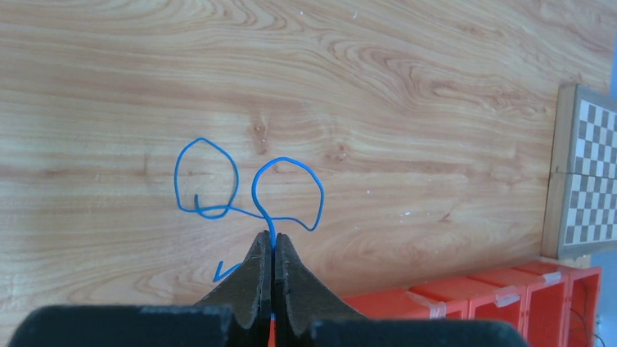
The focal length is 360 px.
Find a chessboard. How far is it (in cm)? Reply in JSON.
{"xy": [579, 232], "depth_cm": 61.4}
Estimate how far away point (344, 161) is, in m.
0.353
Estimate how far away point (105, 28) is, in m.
0.235
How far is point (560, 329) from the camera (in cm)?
47.7
